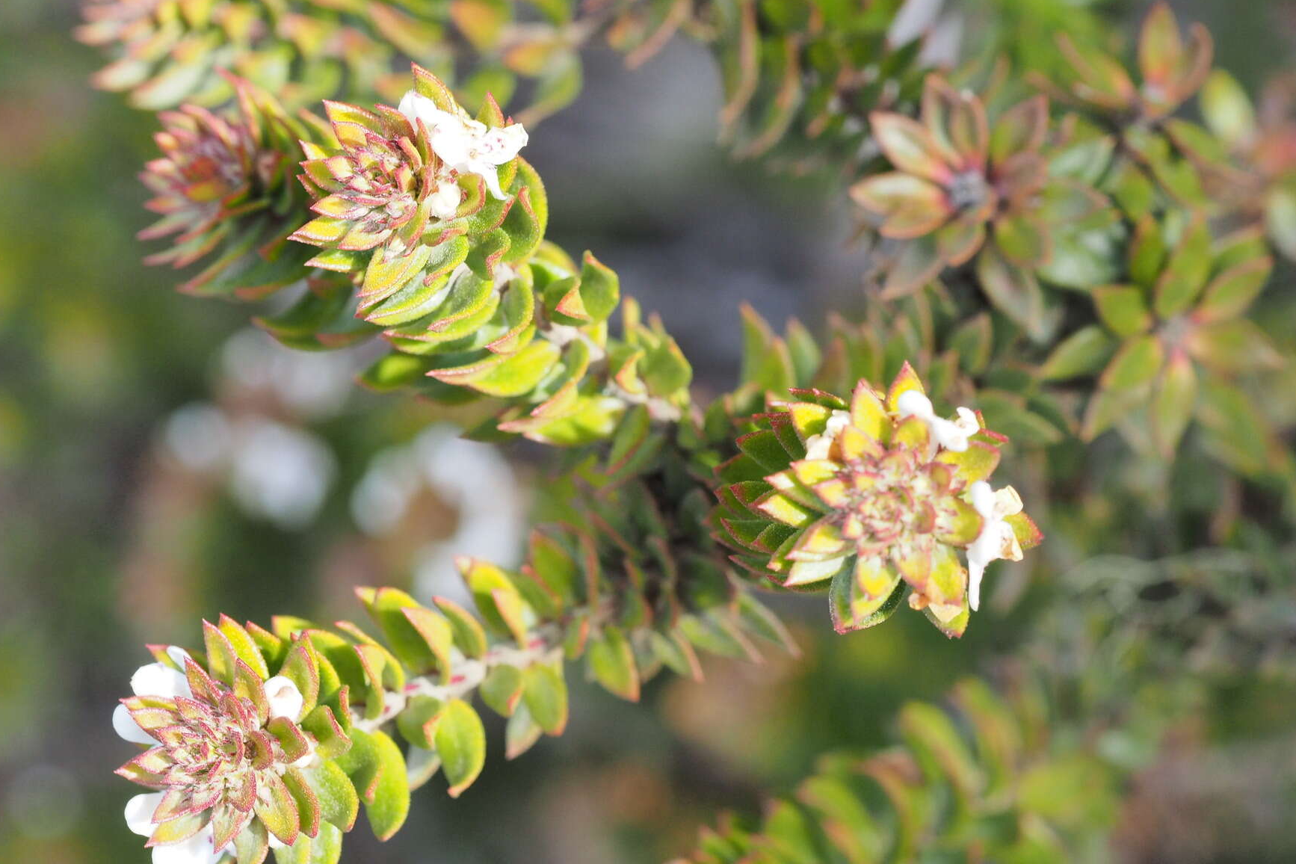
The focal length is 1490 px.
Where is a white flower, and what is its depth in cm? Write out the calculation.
Pixel: (990, 532)
Opposite edges: (975, 611), (999, 489)
Size in the image = sqrt((999 - 975)^2 + (611 - 489)^2) = 124 px
Physical size: about 1.1 cm
Depth = focal length * physical size / size in the image = 1490 * 1.1 / 124 = 13.2 cm
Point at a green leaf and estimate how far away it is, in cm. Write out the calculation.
Pixel: (378, 779)
Opposite edges: (361, 729), (393, 832)
Size in the image = sqrt((393 - 361)^2 + (832 - 729)^2) = 108 px
Physical size: about 1.0 cm
Depth = focal length * physical size / size in the image = 1490 * 1.0 / 108 = 13.8 cm
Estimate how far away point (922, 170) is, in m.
0.176
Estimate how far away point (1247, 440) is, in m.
0.195
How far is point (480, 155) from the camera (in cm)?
13.3
